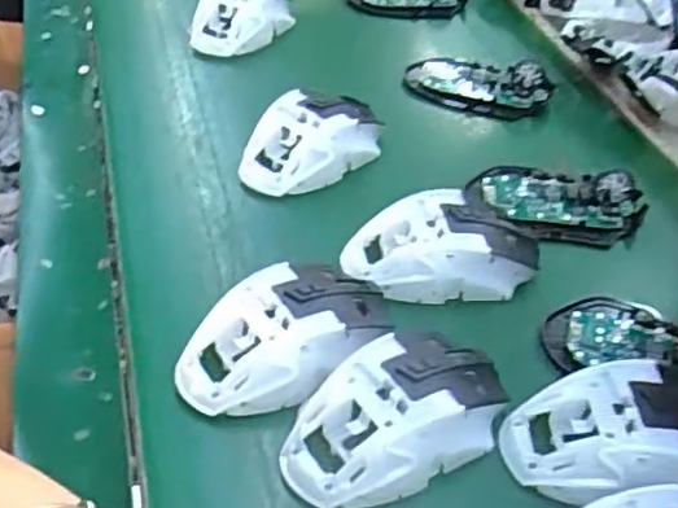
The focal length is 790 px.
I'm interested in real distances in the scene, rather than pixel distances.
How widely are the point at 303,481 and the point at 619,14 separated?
50.4 cm

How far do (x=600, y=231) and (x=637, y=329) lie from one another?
0.091 m

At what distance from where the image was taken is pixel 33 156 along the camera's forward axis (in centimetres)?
51.6

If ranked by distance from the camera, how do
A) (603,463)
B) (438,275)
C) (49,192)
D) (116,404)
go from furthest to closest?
1. (49,192)
2. (438,275)
3. (116,404)
4. (603,463)

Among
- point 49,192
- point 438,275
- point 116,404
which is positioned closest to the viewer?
point 116,404

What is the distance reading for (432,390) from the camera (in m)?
0.363

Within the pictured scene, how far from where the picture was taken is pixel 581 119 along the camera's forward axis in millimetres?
658

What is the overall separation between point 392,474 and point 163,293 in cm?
18.4

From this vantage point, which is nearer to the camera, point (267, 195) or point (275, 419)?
point (275, 419)

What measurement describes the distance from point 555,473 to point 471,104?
1.103 feet

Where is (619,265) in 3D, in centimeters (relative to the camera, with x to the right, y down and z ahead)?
(18.0, 0.7, 50.3)

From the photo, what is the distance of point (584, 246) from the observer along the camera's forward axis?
0.501 metres

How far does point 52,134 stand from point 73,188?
66 mm

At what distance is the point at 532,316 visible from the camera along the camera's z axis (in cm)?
45.2

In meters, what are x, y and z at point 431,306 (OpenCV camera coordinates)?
(0.053, 0.030, 0.450)

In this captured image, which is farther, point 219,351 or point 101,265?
point 101,265

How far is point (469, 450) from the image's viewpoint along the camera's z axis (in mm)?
367

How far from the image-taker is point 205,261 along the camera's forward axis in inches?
18.31

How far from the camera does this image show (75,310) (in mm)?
428

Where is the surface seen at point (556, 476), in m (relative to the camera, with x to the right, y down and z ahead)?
(0.099, 0.101, 0.356)

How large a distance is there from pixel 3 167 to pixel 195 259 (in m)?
0.585

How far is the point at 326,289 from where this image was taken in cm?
40.7

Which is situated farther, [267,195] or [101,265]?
[267,195]
